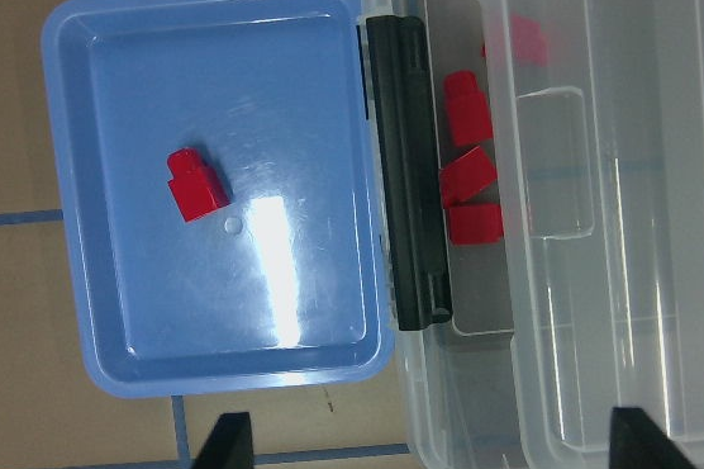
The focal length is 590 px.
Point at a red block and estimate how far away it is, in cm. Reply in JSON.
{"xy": [196, 189], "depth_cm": 48.1}
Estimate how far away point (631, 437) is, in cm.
13.3
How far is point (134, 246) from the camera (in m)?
0.516
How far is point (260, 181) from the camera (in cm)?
50.8
